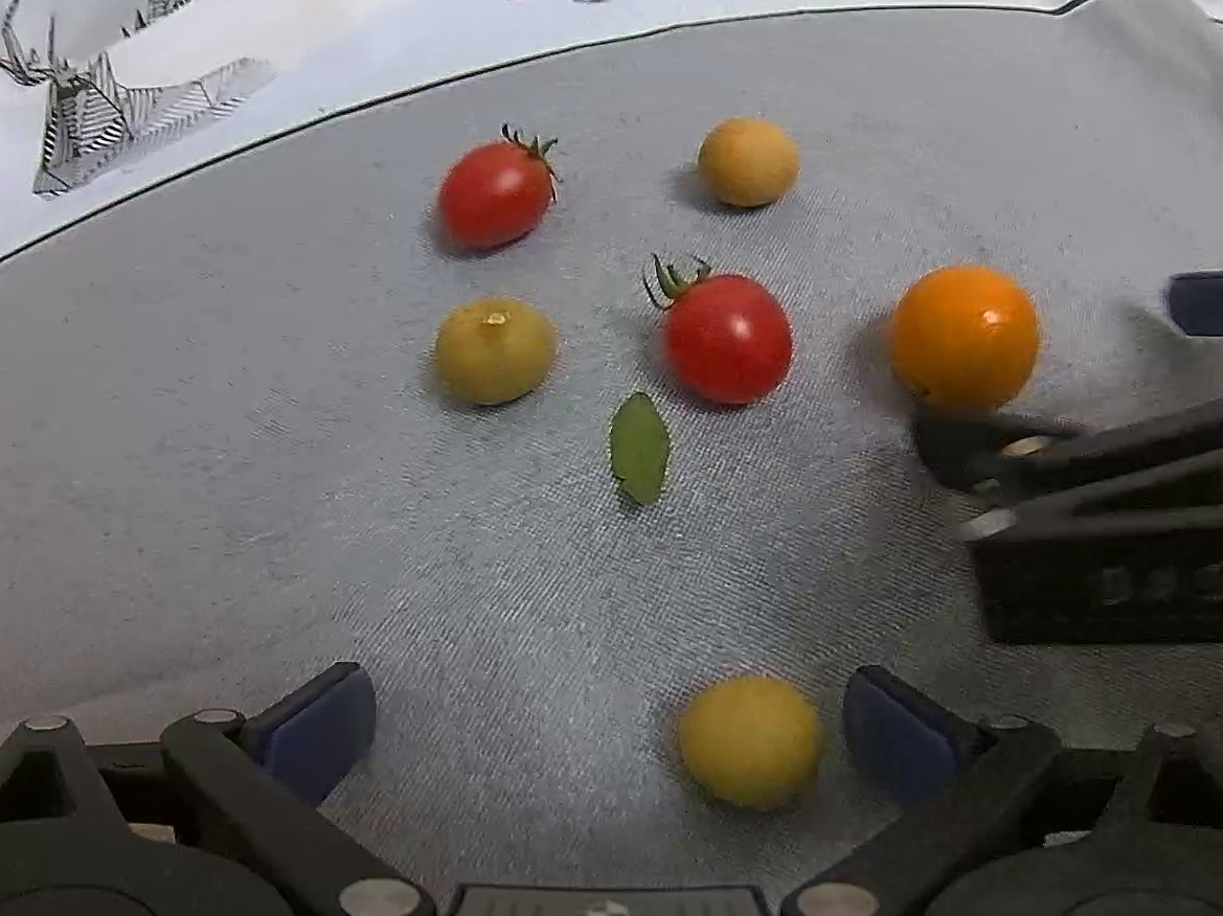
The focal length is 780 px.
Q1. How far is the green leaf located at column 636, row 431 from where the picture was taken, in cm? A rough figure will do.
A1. 19 centimetres

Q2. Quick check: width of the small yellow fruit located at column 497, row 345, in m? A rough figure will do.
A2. 0.03 metres

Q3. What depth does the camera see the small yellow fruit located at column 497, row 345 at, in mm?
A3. 182 millimetres

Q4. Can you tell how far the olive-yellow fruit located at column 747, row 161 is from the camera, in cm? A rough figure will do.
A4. 21 centimetres

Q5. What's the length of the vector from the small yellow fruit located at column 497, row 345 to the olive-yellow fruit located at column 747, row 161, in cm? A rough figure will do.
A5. 9 centimetres

